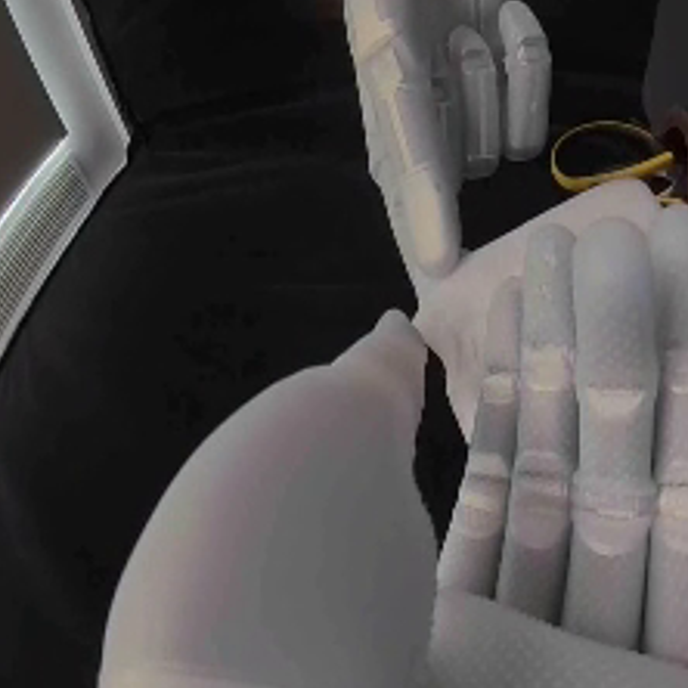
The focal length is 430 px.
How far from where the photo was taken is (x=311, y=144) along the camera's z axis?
1.11m

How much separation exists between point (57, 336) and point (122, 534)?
58.8cm

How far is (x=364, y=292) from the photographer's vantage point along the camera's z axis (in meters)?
0.81

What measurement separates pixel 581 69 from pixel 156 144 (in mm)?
1369

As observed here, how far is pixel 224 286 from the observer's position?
92.9cm

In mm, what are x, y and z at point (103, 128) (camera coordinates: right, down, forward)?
(-846, -607, 1295)

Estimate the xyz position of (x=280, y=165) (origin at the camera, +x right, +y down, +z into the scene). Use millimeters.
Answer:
(-177, -384, 1102)

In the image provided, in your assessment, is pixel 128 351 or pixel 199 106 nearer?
pixel 128 351

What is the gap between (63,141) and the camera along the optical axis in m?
1.17

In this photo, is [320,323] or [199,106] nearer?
[320,323]

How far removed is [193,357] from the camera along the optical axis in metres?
0.85

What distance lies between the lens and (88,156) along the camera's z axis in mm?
1264

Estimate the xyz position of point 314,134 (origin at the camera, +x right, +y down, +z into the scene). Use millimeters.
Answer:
(-90, -466, 1126)

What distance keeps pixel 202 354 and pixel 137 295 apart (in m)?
0.30

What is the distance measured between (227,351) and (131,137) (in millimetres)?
1002

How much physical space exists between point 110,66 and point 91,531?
1219 mm

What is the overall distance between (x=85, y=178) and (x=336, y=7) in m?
0.92

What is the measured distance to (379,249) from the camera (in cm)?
85.6

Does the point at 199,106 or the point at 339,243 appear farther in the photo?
the point at 199,106

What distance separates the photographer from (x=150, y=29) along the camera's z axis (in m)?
1.14

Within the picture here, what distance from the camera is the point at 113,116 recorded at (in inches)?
51.88
